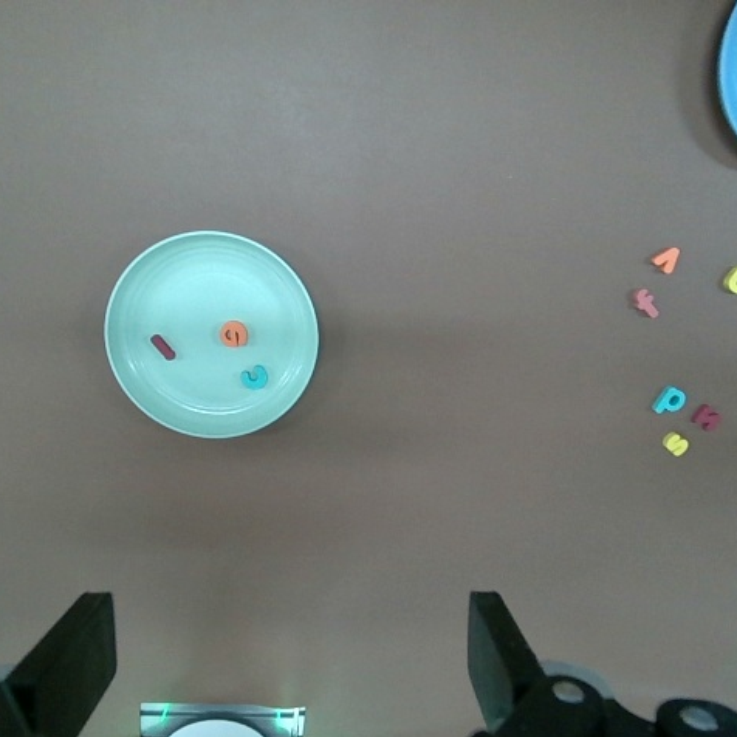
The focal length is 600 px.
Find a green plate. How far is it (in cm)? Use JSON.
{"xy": [194, 282], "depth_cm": 56.6}
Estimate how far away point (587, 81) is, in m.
0.543
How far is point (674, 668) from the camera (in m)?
0.742
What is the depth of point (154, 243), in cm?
55.9
